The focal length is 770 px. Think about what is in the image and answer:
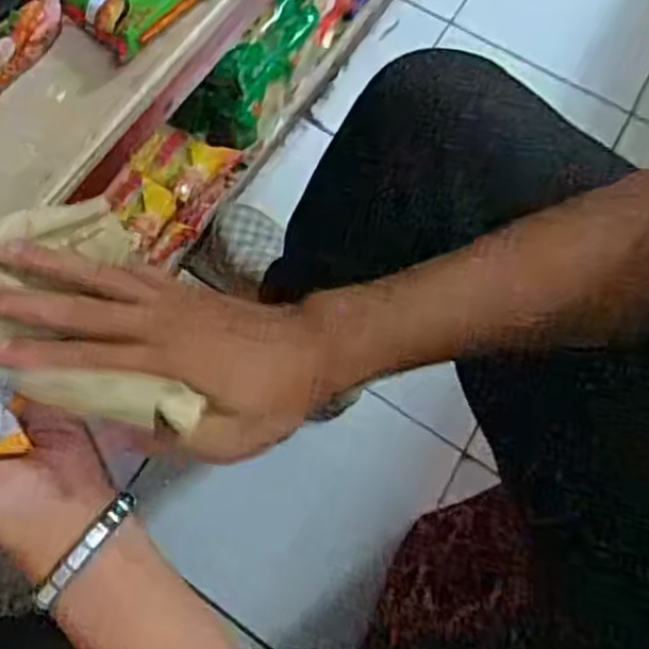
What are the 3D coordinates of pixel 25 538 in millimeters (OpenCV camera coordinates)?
(-134, 93, 343)

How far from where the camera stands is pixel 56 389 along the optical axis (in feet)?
1.117

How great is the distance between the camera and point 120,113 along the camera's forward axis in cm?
50.9

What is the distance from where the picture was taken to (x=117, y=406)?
1.123 ft

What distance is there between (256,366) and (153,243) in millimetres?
518

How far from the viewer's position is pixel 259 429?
381 mm

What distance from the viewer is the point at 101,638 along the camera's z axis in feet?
1.143

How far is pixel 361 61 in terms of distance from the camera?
3.903 ft

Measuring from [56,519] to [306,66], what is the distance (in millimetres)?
811

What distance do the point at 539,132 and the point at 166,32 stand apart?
28.1 centimetres

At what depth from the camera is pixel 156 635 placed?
0.356 metres

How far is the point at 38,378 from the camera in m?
0.342

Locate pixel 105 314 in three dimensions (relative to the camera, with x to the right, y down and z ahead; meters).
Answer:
(-0.108, -0.005, 0.368)

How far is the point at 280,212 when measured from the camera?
109.7 cm

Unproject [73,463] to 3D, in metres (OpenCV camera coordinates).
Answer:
(-0.121, 0.065, 0.368)

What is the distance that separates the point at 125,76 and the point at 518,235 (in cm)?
29.1
